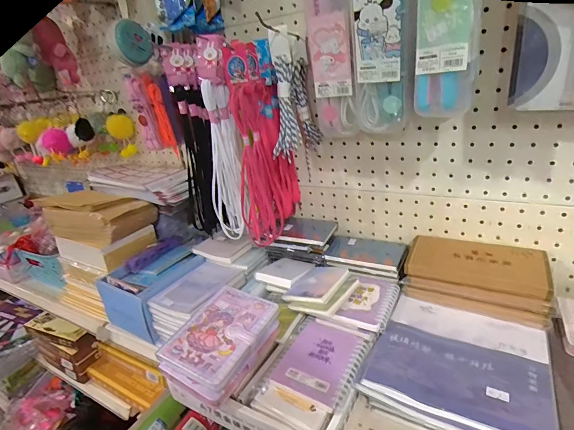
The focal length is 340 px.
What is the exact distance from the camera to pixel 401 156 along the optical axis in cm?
56.1

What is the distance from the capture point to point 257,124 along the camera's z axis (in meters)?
0.55

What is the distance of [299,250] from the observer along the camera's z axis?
63.6cm

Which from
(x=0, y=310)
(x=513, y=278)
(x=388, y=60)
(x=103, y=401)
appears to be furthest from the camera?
(x=0, y=310)

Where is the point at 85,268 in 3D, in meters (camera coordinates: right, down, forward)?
(-0.407, 0.108, 0.693)

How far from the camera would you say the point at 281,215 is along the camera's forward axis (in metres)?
0.62

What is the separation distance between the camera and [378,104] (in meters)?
0.46

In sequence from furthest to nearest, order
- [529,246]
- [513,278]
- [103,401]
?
[103,401] → [529,246] → [513,278]

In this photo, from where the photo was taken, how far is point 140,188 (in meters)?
0.71

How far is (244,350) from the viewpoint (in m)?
0.43

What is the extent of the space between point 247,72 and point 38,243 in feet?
2.04

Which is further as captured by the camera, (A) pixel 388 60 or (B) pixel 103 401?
(B) pixel 103 401

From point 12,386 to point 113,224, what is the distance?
1.12 metres

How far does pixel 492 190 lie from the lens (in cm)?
51.5

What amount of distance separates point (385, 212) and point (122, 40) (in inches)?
21.18

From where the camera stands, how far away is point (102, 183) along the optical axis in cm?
80.1

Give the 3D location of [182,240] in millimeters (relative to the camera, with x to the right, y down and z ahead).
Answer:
(-225, 56, 738)

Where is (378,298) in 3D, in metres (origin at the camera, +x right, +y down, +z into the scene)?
(0.138, 0.126, 0.516)

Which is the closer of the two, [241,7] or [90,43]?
[241,7]

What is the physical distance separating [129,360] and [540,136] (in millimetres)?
878

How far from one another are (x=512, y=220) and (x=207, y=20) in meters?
0.59

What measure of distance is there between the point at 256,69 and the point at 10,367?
1.03 metres

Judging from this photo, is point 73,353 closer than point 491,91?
No
